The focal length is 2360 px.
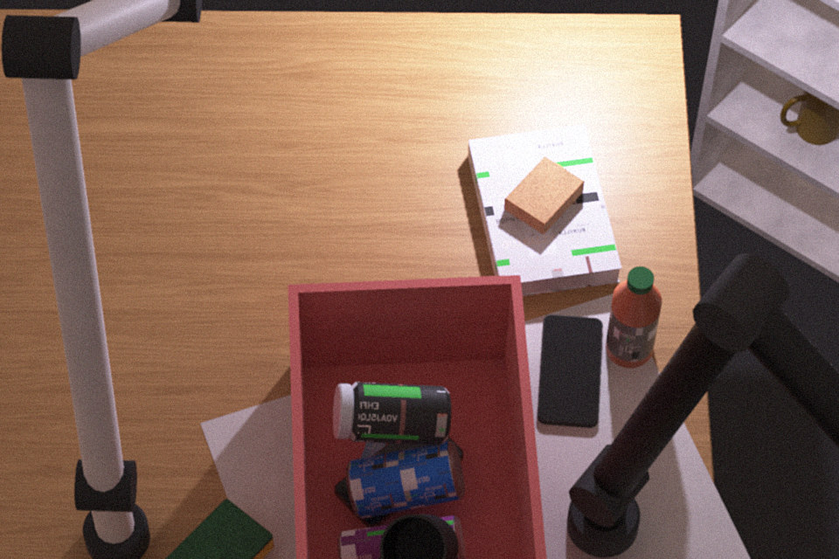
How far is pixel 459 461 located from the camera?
2636 mm

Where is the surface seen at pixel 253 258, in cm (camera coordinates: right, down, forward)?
(-20.0, -2.6, 285.1)

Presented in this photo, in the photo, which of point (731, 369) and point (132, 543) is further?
point (731, 369)

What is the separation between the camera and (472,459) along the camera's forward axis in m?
2.702

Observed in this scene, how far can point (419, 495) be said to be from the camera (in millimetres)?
2598

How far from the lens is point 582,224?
2844 millimetres

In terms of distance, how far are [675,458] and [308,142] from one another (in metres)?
0.619

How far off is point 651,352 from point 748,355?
104.9cm

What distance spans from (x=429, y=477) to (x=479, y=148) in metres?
0.495

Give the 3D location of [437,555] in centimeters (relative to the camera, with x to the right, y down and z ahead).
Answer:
(1.9, 29.5, 252.7)

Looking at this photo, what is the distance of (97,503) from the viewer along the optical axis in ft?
8.250

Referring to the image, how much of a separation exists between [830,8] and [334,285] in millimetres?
1301

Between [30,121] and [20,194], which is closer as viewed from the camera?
[30,121]

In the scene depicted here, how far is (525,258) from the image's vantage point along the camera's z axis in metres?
2.817

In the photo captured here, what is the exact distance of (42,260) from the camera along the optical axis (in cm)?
284.6

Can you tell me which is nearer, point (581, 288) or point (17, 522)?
point (17, 522)

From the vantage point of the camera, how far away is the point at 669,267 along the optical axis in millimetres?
2849
